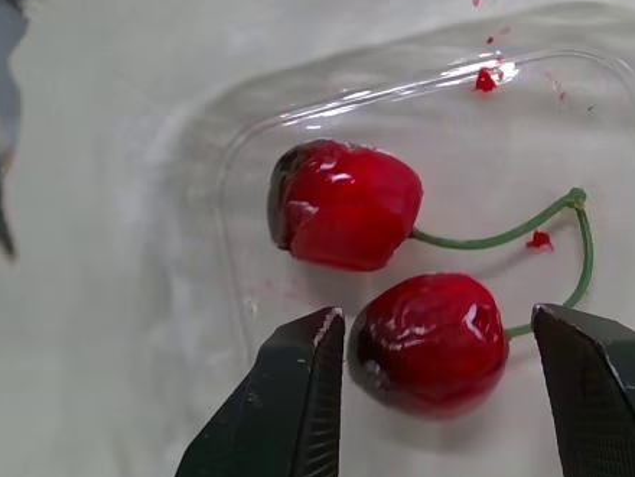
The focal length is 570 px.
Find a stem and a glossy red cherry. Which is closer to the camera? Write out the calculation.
Stem: at (573, 198), depth ≈ 12.7 cm
Glossy red cherry: at (342, 201), depth ≈ 10.6 cm
Compare the depths: 10.6 < 12.7
Answer: glossy red cherry
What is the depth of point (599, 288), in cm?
12.4
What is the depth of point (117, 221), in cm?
13.7
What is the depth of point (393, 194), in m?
0.109
